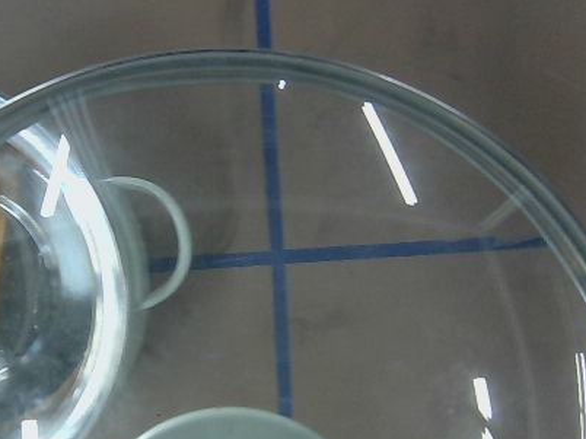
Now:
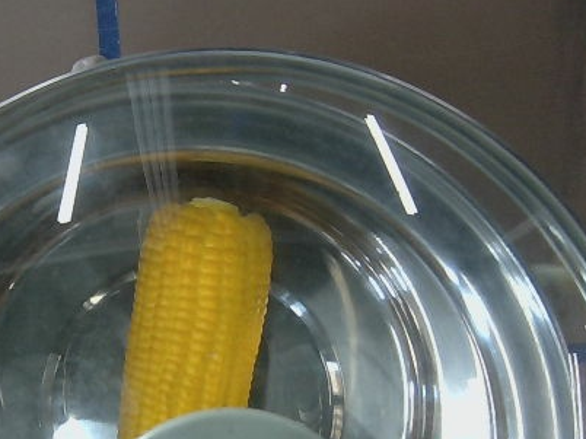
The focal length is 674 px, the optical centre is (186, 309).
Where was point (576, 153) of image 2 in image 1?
[234, 112]
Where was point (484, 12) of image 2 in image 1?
[167, 12]
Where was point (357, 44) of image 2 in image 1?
[80, 33]
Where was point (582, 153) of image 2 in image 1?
[238, 112]
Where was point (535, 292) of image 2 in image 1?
[90, 183]
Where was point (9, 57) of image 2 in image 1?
out of view
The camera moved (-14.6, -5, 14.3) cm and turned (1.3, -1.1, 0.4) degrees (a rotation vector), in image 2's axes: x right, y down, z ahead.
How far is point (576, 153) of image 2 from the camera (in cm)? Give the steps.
In image 1: (234, 112)
Lens distortion: small
Without the rotation = (234, 112) rotated by (-1.3, 1.1, -0.4) degrees = (245, 128)
Shift in x = 245 - 576 = -331 px
Pixels from centre = 245 - 186 = 59 px
Depth = (focal length * move right - pixels from centre * move ahead) / shift = (674 * (-14.6) - 59 * 14.3) / (-331) = (-9840.4 - 843.7) / (-331) = -10684.1 / (-331) = 32.3 cm
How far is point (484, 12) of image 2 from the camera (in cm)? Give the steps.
In image 1: (167, 12)
Lens distortion: small
Without the rotation = (167, 12) rotated by (-1.3, 1.1, -0.4) degrees = (178, 30)
Shift in x = 178 - 484 = -306 px
Pixels from centre = 178 - 186 = -8 px
Depth = (focal length * move right - pixels from centre * move ahead) / shift = (674 * (-14.6) - (-8) * 14.3) / (-306) = (-9840.4 - (-114.4)) / (-306) = -9726 / (-306) = 31.8 cm
